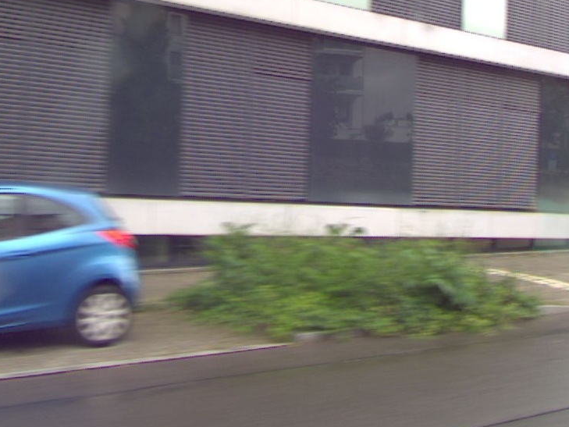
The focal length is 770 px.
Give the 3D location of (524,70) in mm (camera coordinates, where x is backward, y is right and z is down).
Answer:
(-18088, 5419, -3141)

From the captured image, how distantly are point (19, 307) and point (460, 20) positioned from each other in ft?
42.0

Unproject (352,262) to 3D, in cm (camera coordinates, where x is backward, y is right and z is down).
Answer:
(-878, 74, 52)

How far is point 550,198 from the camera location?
18.8m

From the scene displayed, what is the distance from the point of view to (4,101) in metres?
10.9

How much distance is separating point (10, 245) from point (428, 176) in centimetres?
1116

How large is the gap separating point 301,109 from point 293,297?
651 centimetres

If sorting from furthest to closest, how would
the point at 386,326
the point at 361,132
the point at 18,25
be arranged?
1. the point at 361,132
2. the point at 18,25
3. the point at 386,326

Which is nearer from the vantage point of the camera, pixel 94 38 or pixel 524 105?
pixel 94 38

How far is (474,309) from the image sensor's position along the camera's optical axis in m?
9.29

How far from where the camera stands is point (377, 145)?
1535 cm

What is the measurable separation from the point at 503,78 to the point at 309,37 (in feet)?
18.3

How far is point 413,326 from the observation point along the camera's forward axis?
28.2ft

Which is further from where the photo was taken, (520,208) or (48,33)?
(520,208)

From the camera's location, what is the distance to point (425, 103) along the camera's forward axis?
53.3 feet

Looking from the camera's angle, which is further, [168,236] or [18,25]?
[168,236]

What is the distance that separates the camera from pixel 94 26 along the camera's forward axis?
38.4ft

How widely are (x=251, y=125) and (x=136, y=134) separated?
7.58ft

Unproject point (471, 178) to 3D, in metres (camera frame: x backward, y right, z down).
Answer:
(-17.15, 3.99, -0.74)

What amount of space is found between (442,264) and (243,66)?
227 inches

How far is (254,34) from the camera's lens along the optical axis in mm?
13528

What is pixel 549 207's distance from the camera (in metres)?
18.9

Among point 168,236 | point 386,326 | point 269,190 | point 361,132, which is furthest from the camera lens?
point 361,132
